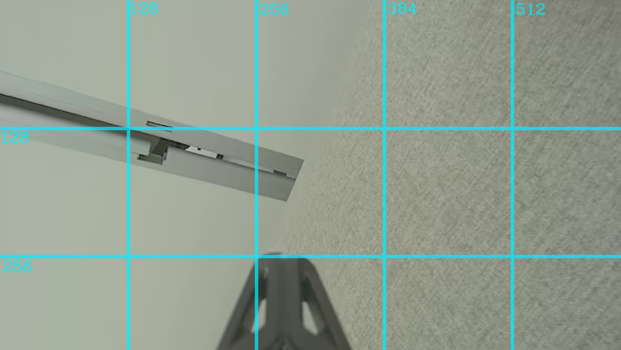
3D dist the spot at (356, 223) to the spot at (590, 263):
0.154 meters
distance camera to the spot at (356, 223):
0.298 meters
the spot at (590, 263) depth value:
0.155 meters
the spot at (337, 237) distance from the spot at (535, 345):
0.165 meters
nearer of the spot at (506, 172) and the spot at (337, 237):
the spot at (506, 172)
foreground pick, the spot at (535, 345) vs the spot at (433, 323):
the spot at (535, 345)
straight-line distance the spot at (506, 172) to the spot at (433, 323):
0.068 meters
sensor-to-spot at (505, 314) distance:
0.177 meters
